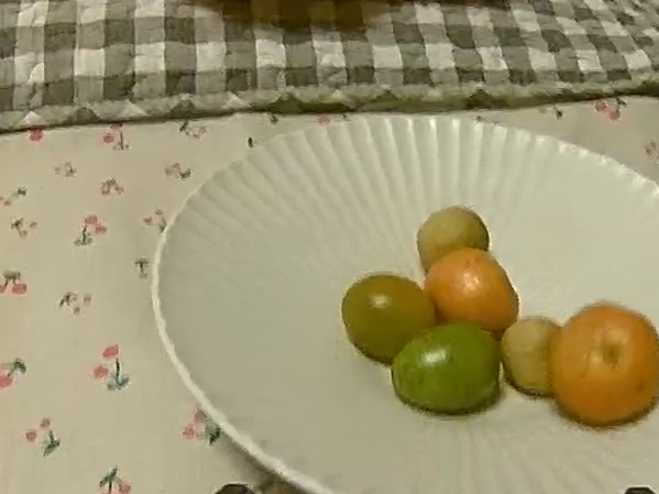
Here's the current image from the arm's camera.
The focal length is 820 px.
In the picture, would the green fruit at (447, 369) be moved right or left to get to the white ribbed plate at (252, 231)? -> left
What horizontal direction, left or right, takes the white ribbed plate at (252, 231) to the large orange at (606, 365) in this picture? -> right
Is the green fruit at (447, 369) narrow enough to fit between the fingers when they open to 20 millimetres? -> no
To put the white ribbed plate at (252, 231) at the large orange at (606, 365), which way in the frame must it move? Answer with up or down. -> down
